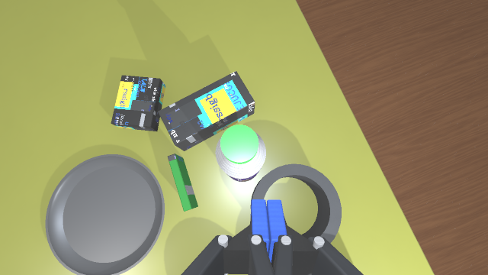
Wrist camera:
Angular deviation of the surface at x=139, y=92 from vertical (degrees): 90
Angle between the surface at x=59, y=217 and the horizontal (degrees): 28
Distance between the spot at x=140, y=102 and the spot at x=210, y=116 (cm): 10
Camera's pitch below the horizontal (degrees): 77
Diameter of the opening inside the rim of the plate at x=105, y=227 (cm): 15
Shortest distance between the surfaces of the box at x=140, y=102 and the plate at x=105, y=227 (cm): 4
